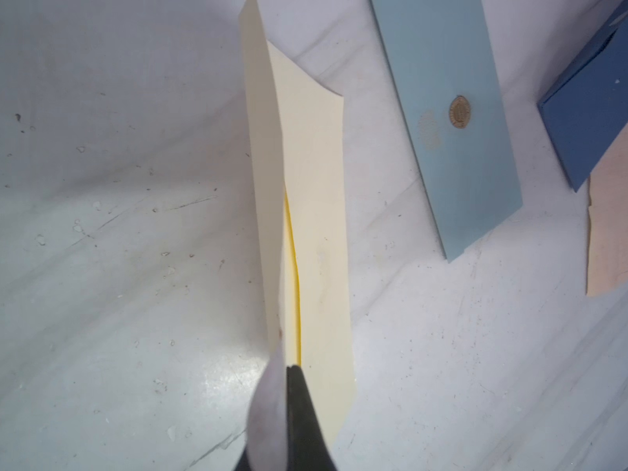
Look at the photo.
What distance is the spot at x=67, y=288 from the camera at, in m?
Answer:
About 0.139 m from the camera.
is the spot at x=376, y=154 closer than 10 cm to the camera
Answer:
No.
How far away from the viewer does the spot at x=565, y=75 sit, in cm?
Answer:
It's 29.4 cm away.
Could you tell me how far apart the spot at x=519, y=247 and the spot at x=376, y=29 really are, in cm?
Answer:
They're about 24.9 cm apart.
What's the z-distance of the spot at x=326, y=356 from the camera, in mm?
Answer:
It's 215 mm away.
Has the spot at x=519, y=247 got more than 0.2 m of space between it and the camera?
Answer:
Yes.
